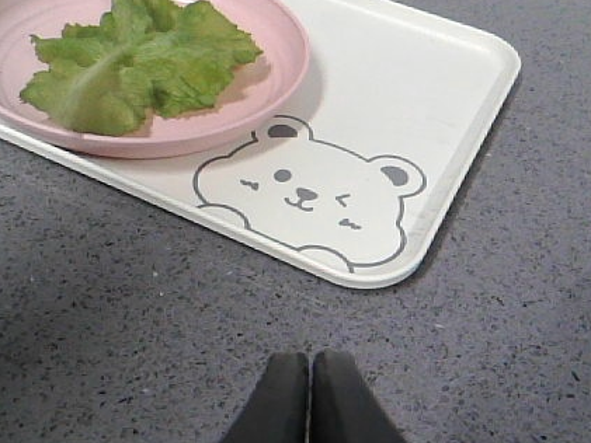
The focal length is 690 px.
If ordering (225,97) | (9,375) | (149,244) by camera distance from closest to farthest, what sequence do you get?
(9,375) < (149,244) < (225,97)

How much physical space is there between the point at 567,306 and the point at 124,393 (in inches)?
8.41

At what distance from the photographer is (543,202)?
1.313ft

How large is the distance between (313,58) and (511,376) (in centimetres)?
25.9

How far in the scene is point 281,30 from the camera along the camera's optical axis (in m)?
0.46

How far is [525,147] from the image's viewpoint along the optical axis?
1.434 feet

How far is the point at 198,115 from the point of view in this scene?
40.7 centimetres

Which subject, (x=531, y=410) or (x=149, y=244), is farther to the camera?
(x=149, y=244)

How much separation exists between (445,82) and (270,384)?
406 mm

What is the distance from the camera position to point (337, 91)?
1.483ft

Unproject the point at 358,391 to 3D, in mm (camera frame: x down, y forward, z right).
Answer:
(25, 101, 9)

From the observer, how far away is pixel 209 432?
0.27 m

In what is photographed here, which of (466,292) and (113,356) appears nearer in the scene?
(113,356)

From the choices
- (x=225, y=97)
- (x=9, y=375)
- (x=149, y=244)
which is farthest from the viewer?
(x=225, y=97)

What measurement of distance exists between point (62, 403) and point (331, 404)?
207 mm

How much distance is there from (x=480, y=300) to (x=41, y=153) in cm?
23.6

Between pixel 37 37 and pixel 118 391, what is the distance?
0.23 metres

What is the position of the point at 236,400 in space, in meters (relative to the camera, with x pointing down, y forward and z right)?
(0.073, 0.284, -0.024)

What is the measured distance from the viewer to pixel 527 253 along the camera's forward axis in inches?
14.51

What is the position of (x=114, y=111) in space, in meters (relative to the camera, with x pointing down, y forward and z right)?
(-0.058, 0.369, -0.094)

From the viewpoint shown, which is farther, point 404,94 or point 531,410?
point 404,94

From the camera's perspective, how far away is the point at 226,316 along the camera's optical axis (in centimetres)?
31.4

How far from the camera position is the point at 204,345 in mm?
302
